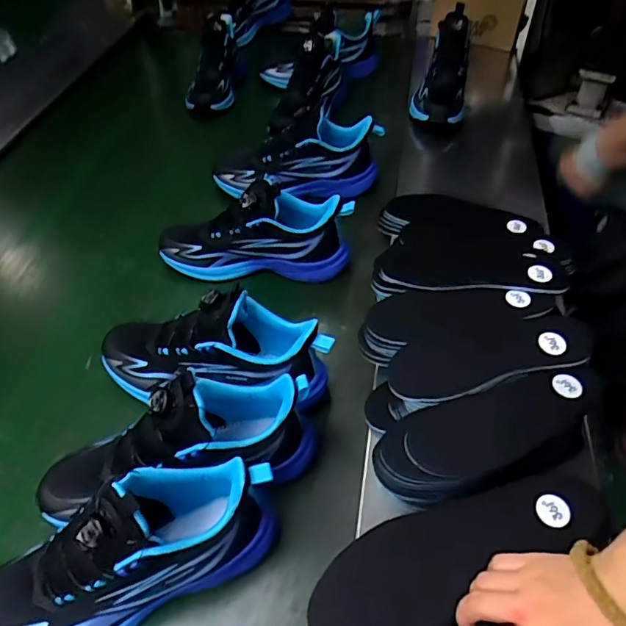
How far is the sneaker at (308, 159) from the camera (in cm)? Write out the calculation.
Edges: (213, 170), (377, 171)
Actual size parallel to the image plane ≈ 27.6 cm
Size in the image = √((377 − 213)² + (171 − 170)²) = 164 px
Focal length ≈ 510 px
Depth = focal length × actual size ÷ size in the image = 510 × 27.6 ÷ 164 = 85.8 cm
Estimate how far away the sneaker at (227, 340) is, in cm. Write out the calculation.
Edges: (100, 358), (325, 368)
Actual size parallel to the image plane ≈ 26.1 cm
Size in the image = √((325 − 100)² + (368 − 358)²) = 225 px
Depth = focal length × actual size ÷ size in the image = 510 × 26.1 ÷ 225 = 59.2 cm
